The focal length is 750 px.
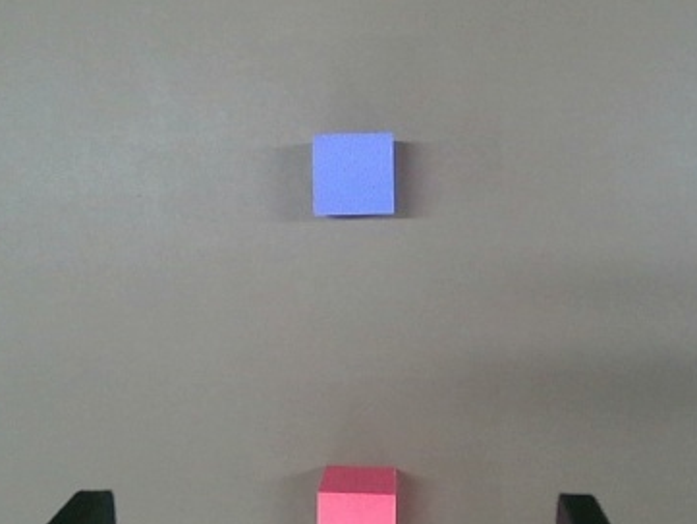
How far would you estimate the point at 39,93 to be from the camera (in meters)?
0.630

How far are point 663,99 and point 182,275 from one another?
423mm

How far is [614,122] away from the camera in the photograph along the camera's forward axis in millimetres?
603

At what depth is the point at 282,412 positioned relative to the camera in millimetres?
636

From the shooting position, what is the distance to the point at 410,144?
61.4cm

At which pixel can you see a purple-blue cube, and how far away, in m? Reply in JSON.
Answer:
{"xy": [356, 173], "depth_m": 0.560}

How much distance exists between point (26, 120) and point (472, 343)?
0.415 meters

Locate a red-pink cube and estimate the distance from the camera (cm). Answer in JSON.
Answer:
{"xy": [360, 519], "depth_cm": 58.3}

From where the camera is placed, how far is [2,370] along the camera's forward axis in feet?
2.128

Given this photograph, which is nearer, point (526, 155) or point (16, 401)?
point (526, 155)

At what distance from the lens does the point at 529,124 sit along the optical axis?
23.91 inches

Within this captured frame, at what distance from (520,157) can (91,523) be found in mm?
523

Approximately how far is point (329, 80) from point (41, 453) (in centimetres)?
40.0

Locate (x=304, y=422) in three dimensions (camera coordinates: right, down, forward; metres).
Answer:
(-0.037, 0.135, 0.636)

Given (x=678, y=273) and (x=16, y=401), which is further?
(x=16, y=401)

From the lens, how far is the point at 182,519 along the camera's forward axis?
648 millimetres

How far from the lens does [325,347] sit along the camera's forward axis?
630 mm

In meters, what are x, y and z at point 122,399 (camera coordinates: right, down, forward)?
(-0.191, 0.116, 0.644)
